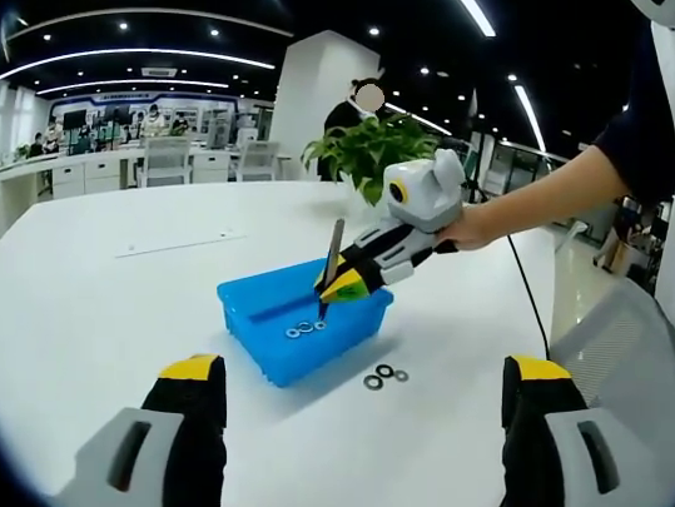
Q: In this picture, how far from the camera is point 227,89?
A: around 4.607 m
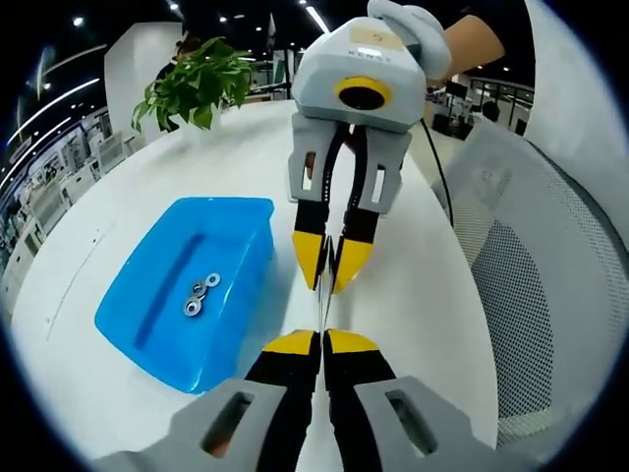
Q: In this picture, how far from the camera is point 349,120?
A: around 0.118 m
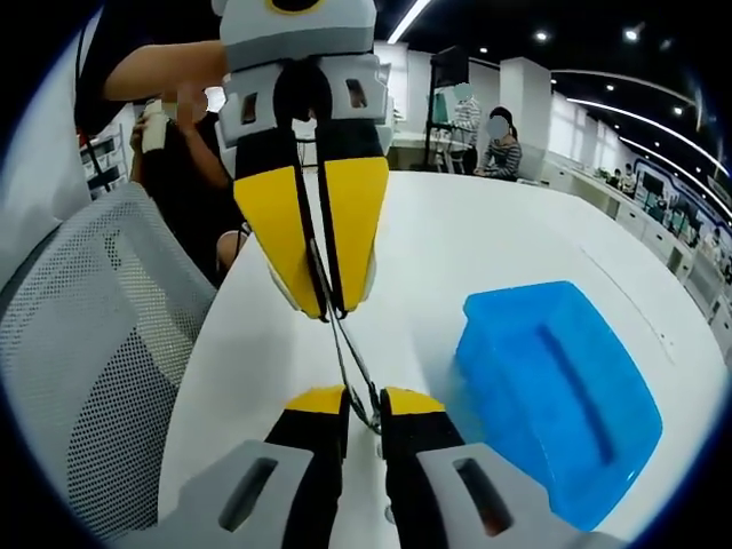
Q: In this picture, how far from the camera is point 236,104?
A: around 0.072 m
